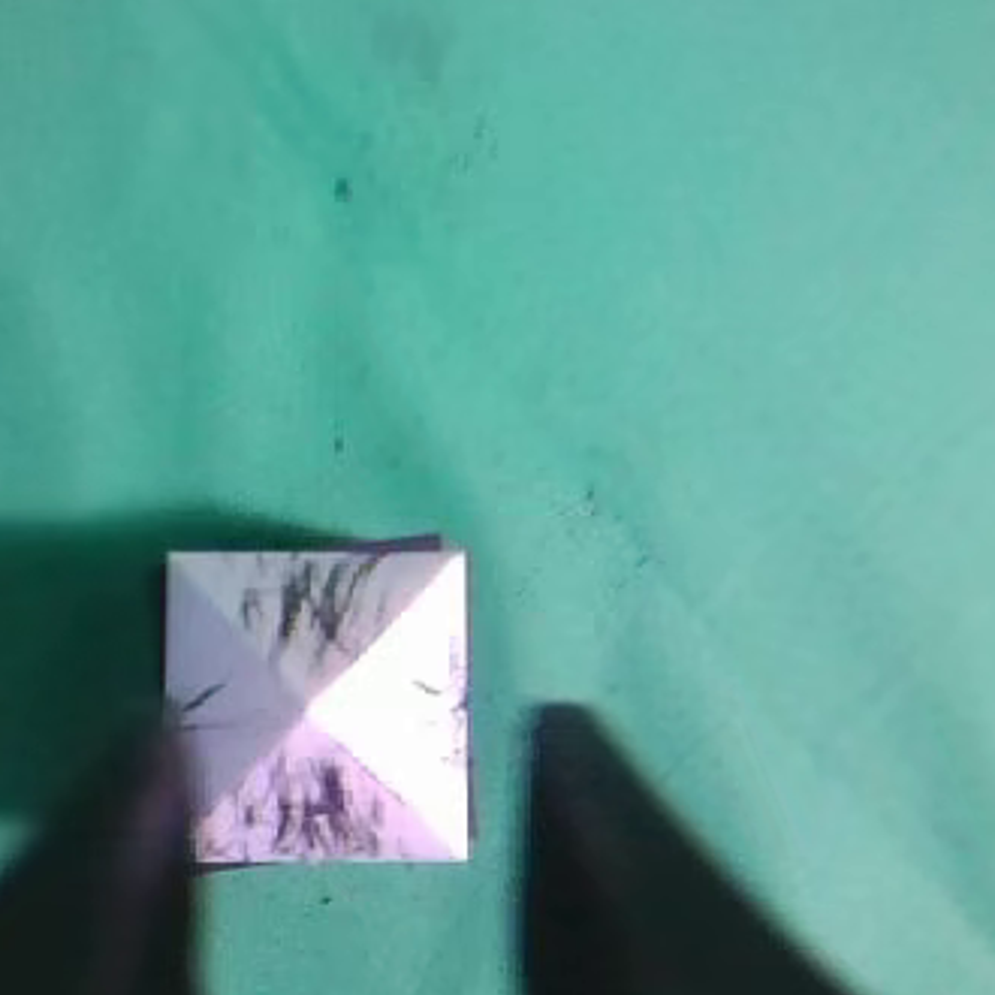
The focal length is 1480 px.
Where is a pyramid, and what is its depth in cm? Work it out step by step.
Pixel: (318, 707)
Edges: (312, 549), (320, 859)
Apparent size = √((320 - 312)² + (859 - 549)²) = 310 px
True size ≈ 6.2 cm
Depth = focal length · true size / apparent size = 1480 · 6.2 / 310 = 29.6 cm
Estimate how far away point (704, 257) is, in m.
0.397
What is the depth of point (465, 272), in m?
0.396
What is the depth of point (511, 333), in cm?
39.3
